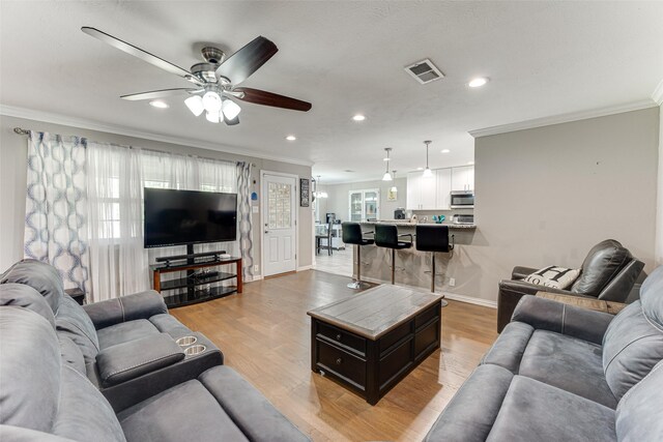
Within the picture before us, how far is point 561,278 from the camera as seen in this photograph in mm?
2703

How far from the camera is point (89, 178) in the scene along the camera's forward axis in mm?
3545

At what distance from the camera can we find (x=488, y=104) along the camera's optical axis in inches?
115

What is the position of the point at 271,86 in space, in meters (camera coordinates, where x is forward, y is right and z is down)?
(2.52, -0.54, -1.23)

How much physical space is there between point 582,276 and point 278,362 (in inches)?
113

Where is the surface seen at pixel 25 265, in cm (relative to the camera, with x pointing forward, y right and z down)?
(160, -178, 26)

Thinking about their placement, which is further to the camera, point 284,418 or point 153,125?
point 153,125

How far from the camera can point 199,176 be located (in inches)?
178

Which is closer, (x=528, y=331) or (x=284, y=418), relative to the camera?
(x=284, y=418)

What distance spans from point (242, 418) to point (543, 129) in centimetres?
427

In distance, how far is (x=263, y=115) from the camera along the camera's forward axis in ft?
10.9

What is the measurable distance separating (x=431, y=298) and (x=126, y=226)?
403 centimetres

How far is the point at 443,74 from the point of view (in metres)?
2.29

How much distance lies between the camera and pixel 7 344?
67 cm

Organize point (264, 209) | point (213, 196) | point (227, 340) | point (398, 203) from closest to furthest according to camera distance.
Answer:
point (227, 340) → point (213, 196) → point (264, 209) → point (398, 203)

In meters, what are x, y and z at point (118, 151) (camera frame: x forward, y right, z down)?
(3.78, -2.91, -0.95)

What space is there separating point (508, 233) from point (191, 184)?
4758 millimetres

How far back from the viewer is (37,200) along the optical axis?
10.5 feet

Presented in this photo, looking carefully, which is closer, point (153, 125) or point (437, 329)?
point (437, 329)

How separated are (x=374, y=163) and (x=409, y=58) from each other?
14.5 ft

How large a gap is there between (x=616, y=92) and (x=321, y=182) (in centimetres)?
881

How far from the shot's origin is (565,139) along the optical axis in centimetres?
333

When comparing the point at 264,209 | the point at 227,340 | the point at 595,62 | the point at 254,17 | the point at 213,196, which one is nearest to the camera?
the point at 254,17
